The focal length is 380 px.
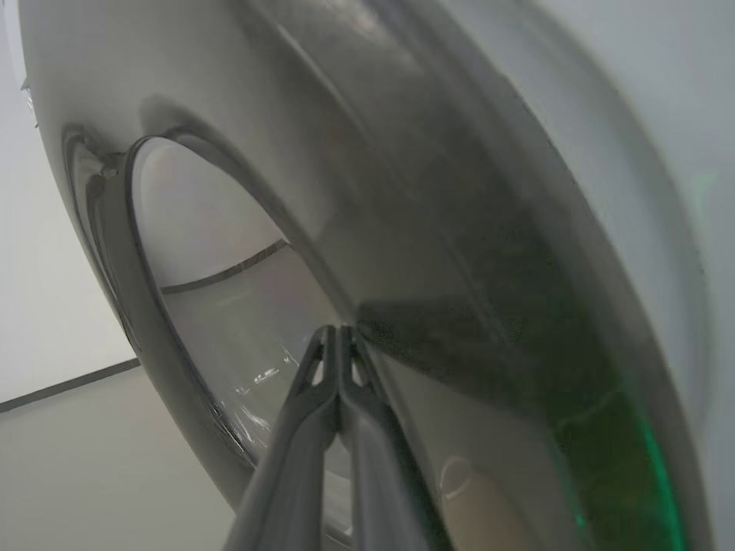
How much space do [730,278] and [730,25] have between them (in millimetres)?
61

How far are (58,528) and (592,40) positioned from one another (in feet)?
3.65

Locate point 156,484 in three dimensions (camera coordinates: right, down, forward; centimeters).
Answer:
(-45.6, 45.7, 75.7)

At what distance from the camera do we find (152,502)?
0.71m

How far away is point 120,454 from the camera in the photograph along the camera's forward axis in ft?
2.90

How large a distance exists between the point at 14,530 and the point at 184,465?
0.39m

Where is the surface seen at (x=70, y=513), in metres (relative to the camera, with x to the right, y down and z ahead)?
(-0.650, 0.528, 0.732)

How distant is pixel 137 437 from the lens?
3.072 feet

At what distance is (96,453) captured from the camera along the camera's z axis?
3.027ft

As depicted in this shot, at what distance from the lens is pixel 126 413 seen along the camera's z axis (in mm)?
1053

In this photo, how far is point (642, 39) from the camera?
9.4cm

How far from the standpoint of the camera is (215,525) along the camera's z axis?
0.63 m

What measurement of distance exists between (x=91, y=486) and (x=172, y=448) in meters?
0.20

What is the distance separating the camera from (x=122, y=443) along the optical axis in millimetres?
927

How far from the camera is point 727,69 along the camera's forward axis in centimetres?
8.9

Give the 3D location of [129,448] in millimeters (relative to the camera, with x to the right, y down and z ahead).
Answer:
(-617, 452, 902)
